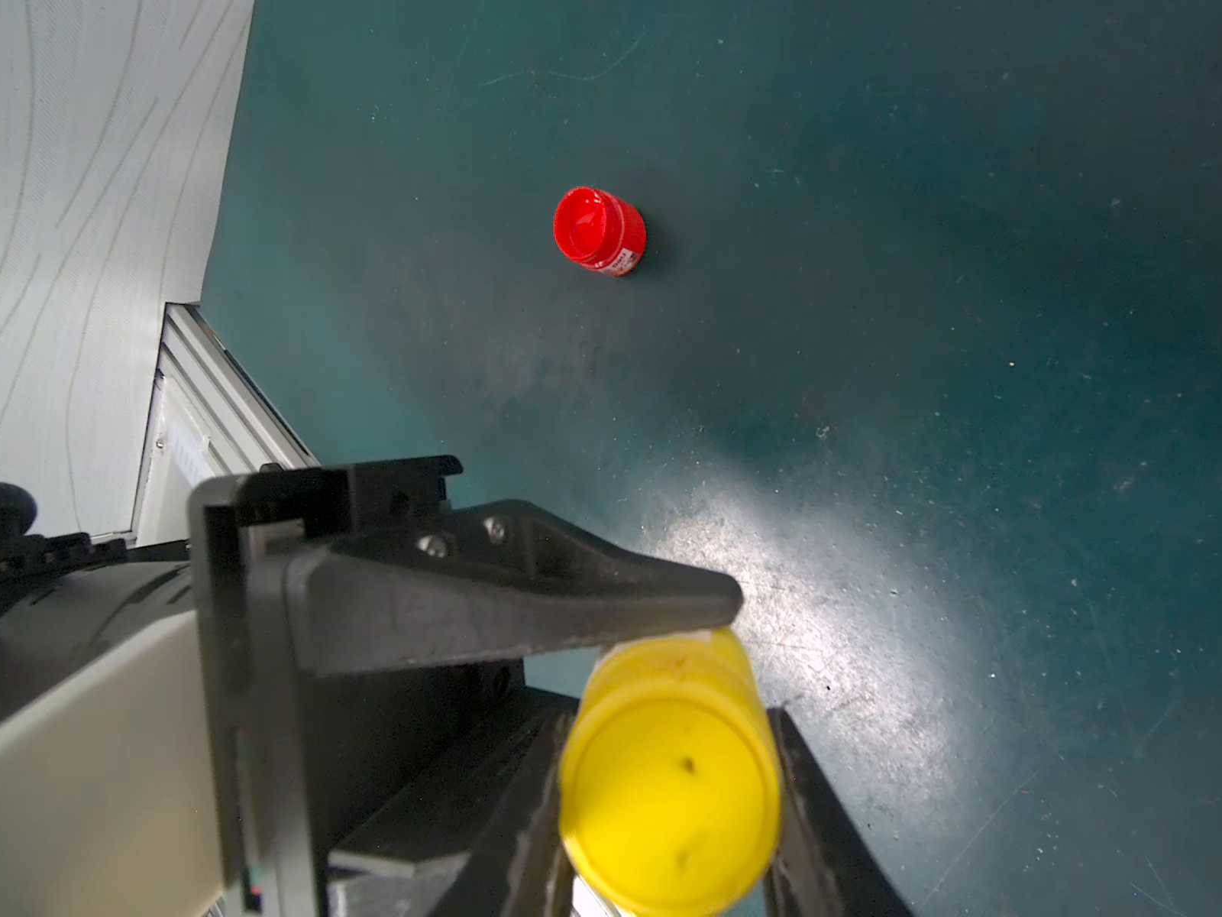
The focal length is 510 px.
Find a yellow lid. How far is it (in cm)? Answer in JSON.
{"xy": [667, 792], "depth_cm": 7.6}
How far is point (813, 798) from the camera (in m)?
0.073
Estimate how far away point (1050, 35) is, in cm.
17.7
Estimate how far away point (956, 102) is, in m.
0.192
